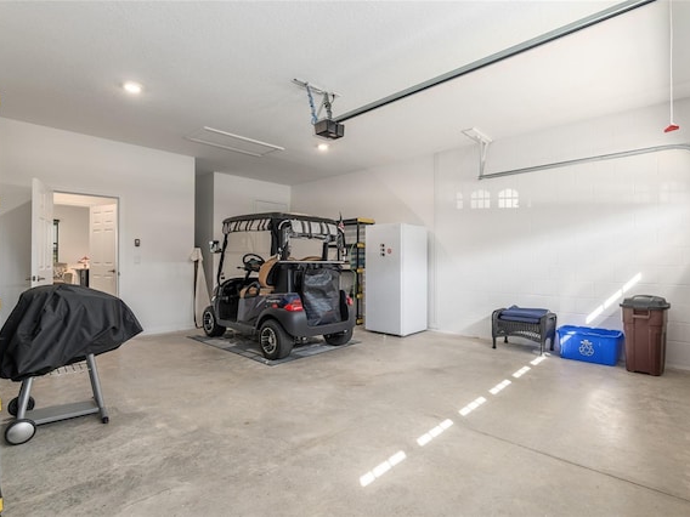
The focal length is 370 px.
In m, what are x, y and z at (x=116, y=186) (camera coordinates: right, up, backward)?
(-3.43, 1.09, -5.67)

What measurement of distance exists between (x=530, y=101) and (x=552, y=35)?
1668 mm

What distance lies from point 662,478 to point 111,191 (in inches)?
265

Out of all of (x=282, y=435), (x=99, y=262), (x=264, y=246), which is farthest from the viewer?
(x=99, y=262)

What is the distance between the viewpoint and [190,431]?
2597mm

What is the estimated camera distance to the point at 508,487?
1916 mm

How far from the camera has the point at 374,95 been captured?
3881mm

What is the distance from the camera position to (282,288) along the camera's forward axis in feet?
15.1

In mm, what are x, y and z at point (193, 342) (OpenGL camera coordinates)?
(-2148, -1204, -5350)

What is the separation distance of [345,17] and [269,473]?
3031 millimetres

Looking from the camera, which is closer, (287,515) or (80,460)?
(287,515)

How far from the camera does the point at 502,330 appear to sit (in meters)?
4.85

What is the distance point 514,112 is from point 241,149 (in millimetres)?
4006

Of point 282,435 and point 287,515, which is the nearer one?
point 287,515

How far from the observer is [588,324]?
4502 millimetres

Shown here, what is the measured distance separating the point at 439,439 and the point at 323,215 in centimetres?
608

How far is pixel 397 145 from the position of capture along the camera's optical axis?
563 cm

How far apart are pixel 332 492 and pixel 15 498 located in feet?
5.15

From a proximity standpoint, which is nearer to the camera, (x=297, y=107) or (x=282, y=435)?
(x=282, y=435)

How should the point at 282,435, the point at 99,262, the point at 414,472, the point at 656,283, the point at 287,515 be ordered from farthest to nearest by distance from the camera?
1. the point at 99,262
2. the point at 656,283
3. the point at 282,435
4. the point at 414,472
5. the point at 287,515

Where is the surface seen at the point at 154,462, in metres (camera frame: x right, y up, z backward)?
(-1.11, -1.20, -2.20)

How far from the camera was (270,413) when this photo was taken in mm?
2888

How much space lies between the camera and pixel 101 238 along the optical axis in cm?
626
